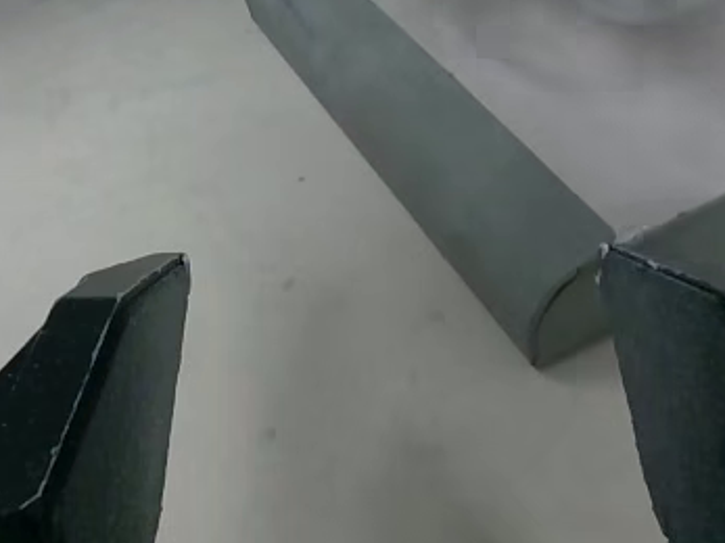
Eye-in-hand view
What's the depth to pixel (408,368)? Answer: 14.0 cm
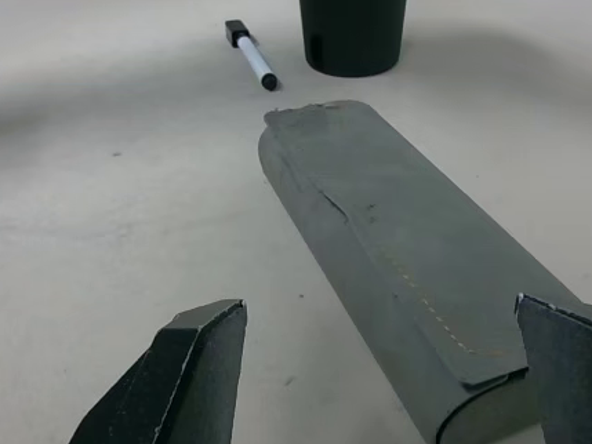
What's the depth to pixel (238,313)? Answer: 10.4 cm
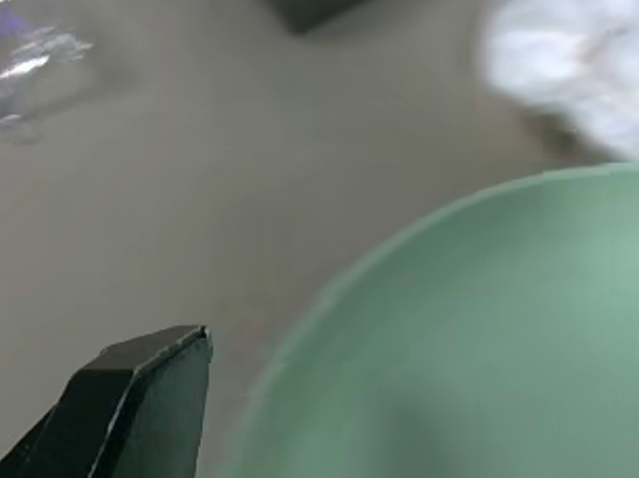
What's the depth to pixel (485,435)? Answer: 17.6 cm
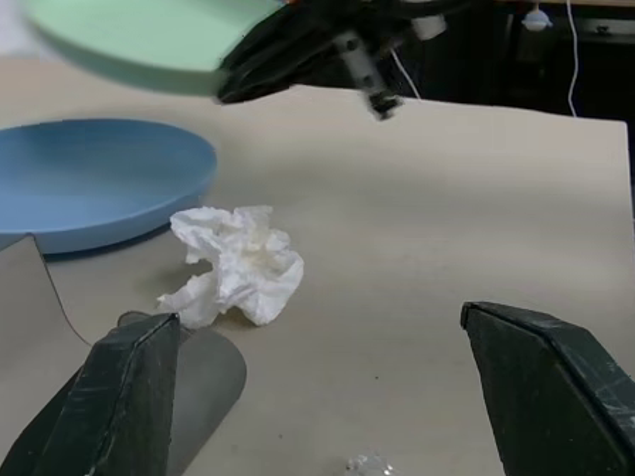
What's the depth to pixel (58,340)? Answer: 21.8 cm
